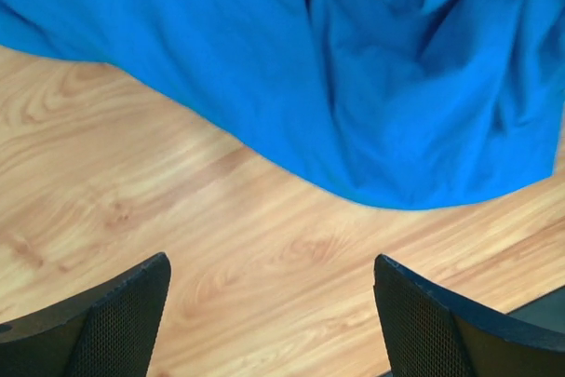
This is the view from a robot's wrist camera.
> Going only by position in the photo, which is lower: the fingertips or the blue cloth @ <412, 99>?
The fingertips.
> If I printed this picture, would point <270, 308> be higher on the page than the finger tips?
No.
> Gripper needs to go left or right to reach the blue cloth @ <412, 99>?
Right.
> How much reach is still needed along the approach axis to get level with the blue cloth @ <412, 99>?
0.14 m.
